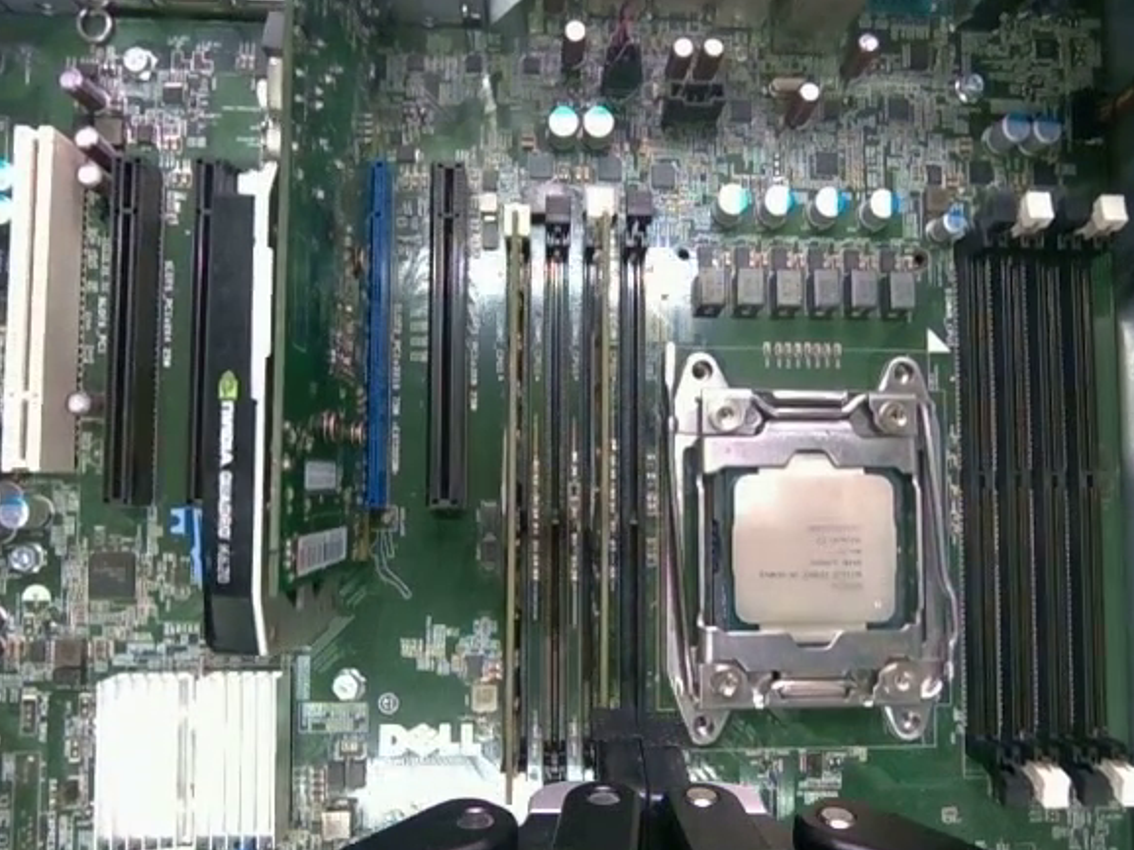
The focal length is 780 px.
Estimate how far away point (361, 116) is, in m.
0.187
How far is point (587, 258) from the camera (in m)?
0.207
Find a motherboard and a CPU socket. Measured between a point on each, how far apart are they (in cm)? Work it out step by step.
Motherboard: at (475, 397), depth ≈ 20.7 cm
CPU socket: at (811, 597), depth ≈ 20.2 cm
Gap in the image plane ≈ 10.2 cm
Depth gap = 20.7 - 20.2 = 0.5 cm
Distance = sqrt(gap in the image plane^2 + depth gap^2) = sqrt(10.2^2 + 0.5^2) = 10.2 cm
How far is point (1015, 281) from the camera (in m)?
0.211
